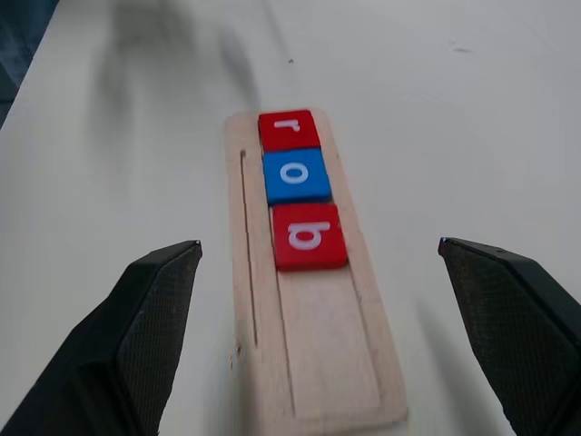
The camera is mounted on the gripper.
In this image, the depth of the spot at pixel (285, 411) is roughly 13.3 centimeters.
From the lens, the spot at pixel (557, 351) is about 6.1 centimeters away.
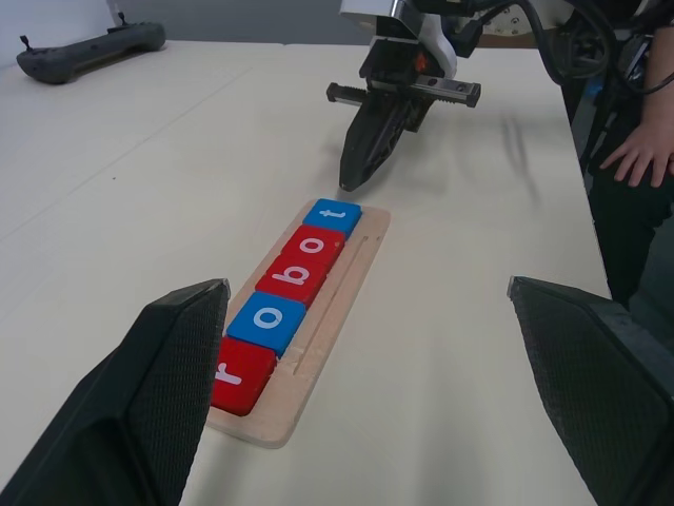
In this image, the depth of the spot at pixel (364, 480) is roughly 15.3 centimeters.
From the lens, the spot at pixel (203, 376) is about 8.6 centimeters away.
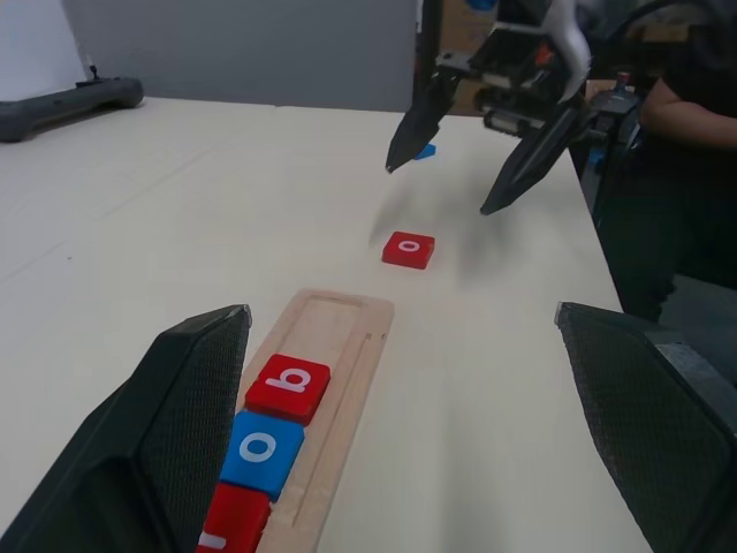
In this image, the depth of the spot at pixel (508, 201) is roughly 25.1 centimeters.
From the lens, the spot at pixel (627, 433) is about 7.8 centimeters away.
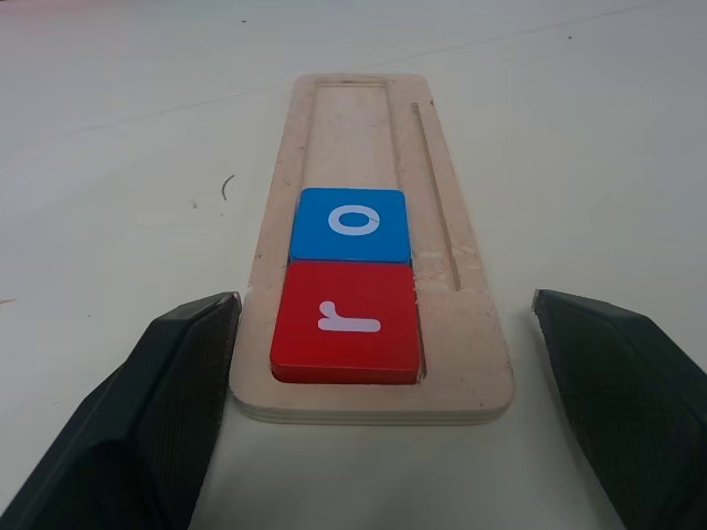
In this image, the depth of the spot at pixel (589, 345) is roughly 8.1 centimeters.
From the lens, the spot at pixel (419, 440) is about 8.8 centimeters away.
